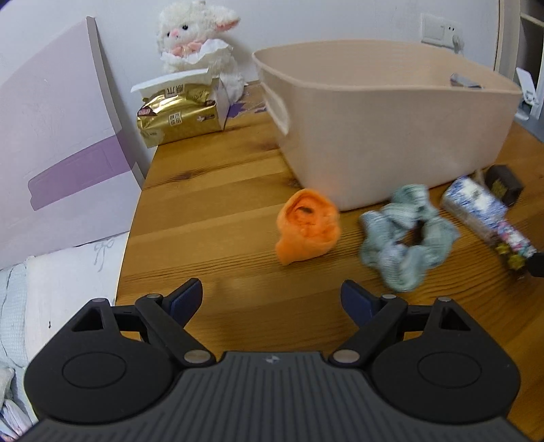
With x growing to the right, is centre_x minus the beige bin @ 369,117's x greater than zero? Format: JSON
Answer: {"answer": "no"}
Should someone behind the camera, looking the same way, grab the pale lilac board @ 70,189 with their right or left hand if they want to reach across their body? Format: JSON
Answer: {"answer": "right"}
